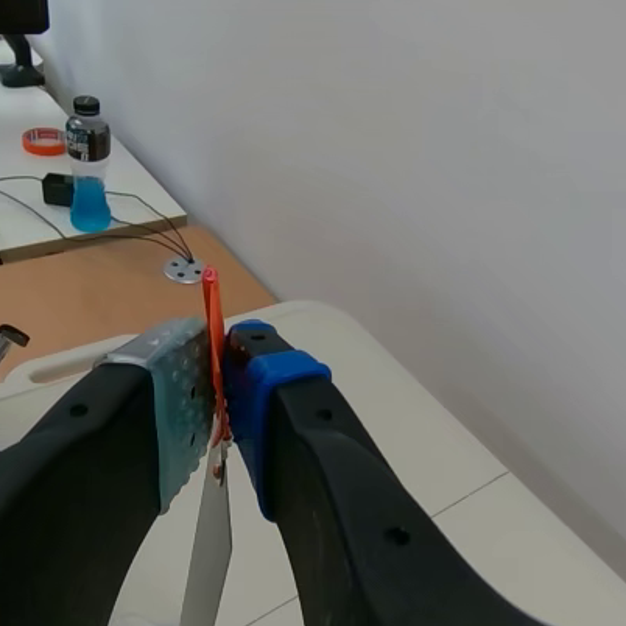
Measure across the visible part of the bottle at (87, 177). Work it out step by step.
Real size ≈ 22.1 cm
Edges: (87, 97), (87, 231)
Size in pixels = 231 - 97 = 134 px
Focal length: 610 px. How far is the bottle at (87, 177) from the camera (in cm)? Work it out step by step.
Distance = focal length × real size / size in pixels = 610 × 22.1 / 134 = 100.6 cm
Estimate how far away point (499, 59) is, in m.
0.59
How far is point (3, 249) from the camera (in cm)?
96.2
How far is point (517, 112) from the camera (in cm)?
59.0
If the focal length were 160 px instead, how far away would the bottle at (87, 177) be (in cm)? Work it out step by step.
Distance = focal length × real size / size in pixels = 160 × 22.1 / 134 = 26.4 cm
